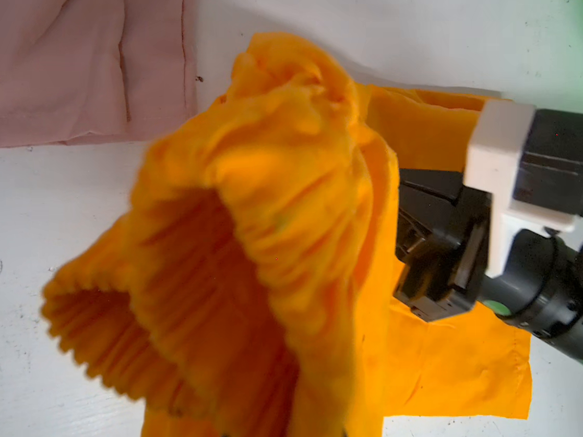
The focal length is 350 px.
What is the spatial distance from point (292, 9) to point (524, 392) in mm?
401

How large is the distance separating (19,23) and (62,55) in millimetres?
27

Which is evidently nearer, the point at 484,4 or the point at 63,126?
the point at 63,126

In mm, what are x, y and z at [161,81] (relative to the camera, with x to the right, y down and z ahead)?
(-93, -92, 241)

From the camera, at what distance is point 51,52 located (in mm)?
204

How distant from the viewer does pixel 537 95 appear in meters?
0.410

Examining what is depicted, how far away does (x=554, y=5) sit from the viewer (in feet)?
1.336

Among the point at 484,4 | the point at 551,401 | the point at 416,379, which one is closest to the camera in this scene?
the point at 416,379

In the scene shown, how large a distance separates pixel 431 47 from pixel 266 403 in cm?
36.4

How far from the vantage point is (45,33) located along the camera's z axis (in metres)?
0.199

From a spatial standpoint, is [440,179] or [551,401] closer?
[440,179]

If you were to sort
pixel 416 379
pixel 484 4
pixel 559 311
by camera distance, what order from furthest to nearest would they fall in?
pixel 484 4 → pixel 416 379 → pixel 559 311

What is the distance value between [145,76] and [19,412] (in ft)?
0.748

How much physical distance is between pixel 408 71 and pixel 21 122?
0.321 metres

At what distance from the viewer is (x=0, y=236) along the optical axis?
0.743 ft

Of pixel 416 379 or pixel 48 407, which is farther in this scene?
pixel 416 379

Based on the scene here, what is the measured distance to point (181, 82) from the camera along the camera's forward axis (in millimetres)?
245

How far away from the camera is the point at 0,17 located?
0.180 metres

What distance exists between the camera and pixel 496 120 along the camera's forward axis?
0.152 metres

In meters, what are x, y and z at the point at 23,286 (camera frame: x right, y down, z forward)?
(-0.179, 0.041, 0.235)

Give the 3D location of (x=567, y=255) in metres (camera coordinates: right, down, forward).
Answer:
(0.162, 0.019, 0.217)

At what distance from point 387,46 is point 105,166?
0.868 ft

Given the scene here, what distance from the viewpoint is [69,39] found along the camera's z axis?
20.6 cm
